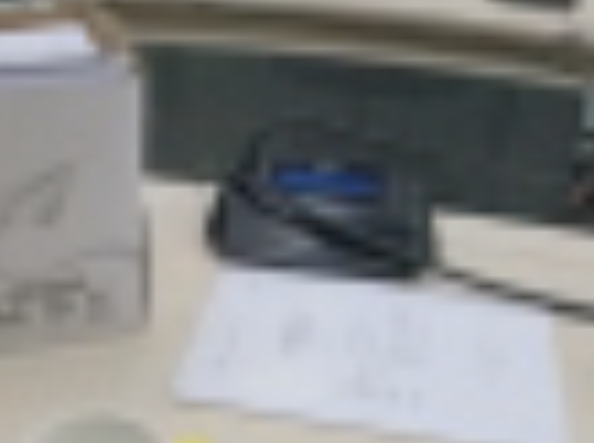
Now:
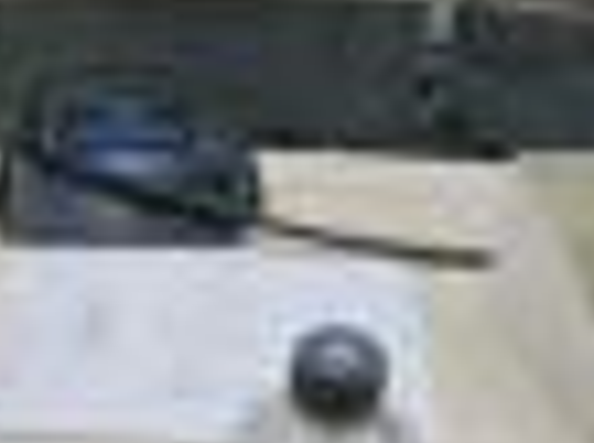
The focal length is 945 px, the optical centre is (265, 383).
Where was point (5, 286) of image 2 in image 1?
[221, 295]
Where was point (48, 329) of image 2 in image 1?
[254, 333]
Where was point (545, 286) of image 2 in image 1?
out of view
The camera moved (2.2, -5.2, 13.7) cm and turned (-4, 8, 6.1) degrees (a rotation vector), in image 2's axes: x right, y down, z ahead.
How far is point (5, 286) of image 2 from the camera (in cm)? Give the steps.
In image 1: (221, 295)
Lens distortion: too large to triangulate
Estimated depth ≈ 65.1 cm
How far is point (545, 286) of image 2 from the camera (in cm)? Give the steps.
In image 1: out of view, so can't triangulate
Estimated depth ≈ 58.7 cm
